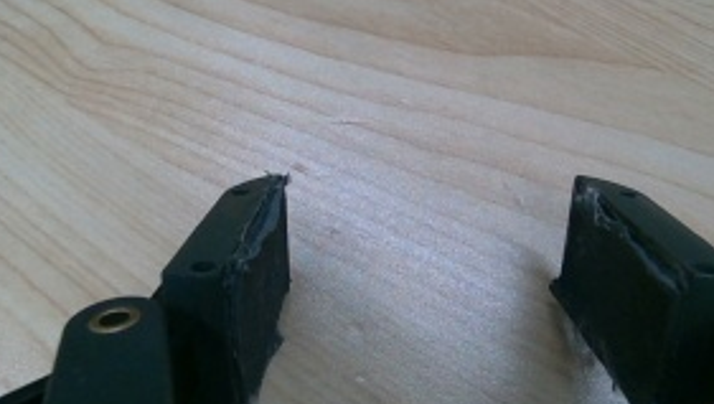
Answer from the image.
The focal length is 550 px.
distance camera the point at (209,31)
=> 14.3 cm.
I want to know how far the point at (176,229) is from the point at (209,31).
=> 5.6 cm.
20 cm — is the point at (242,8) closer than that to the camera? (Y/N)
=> Y.
